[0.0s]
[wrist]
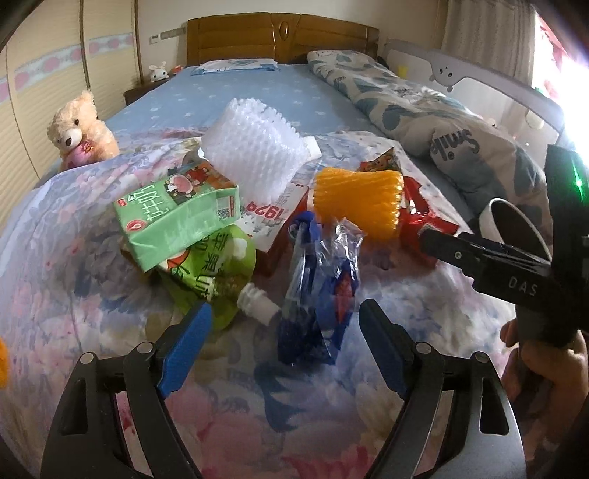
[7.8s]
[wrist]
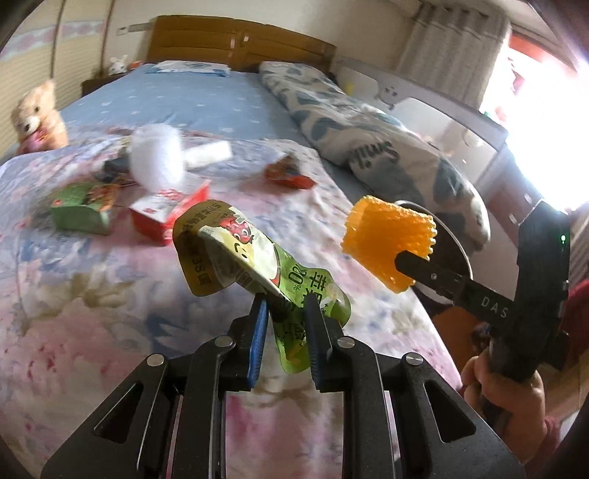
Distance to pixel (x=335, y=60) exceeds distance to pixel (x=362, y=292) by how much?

1.480 m behind.

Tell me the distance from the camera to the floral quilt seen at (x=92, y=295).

Depth: 0.141 m.

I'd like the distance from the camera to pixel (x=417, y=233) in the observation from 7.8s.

It's about 0.164 m away.

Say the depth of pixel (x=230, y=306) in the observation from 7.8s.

I'd estimate 0.182 m.

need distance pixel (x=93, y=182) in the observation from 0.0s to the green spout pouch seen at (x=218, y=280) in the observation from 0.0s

They're about 0.314 m apart.

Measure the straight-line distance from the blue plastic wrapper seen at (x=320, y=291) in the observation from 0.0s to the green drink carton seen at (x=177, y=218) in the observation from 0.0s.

roughly 0.099 m

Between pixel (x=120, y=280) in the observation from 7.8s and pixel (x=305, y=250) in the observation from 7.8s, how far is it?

Close to 0.193 m.

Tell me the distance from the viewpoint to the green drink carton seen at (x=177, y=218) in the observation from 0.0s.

Its depth is about 0.133 m.

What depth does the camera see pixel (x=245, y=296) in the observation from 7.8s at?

Close to 0.192 m.

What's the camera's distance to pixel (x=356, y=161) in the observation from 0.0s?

That's 0.306 m.

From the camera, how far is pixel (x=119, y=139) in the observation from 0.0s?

Estimated at 0.481 m.

